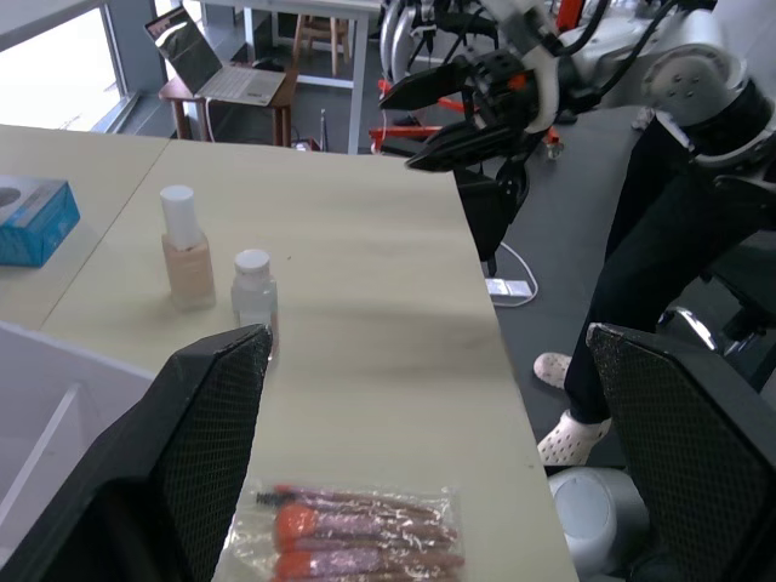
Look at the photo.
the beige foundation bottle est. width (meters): 0.033
